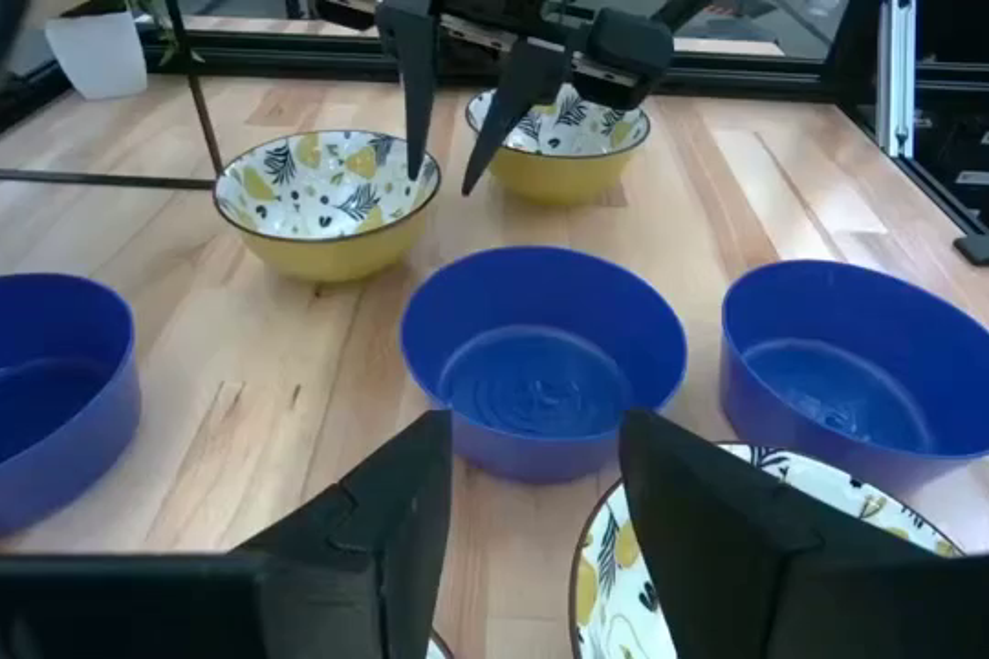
**Question:** What depth does the camera see the blue bowl at x=17, y=376 at? A rough figure will do. Say it as you would aloud.
**Answer:** Eleven inches

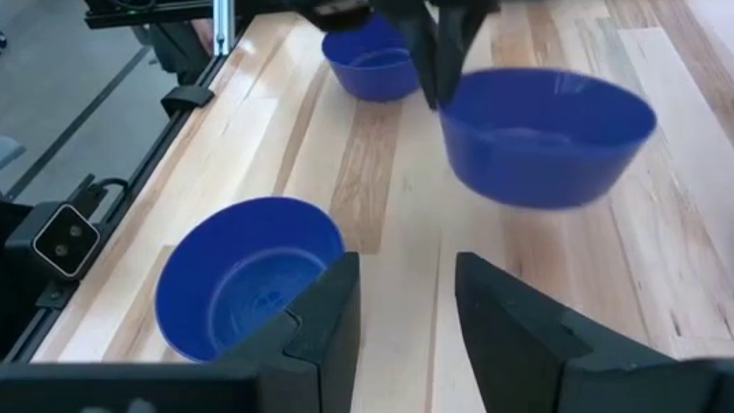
**Question:** What depth does the camera see the blue mini bowl at x=365, y=51 at? A rough figure will do. Say it as you would aloud.
**Answer:** Nineteen inches

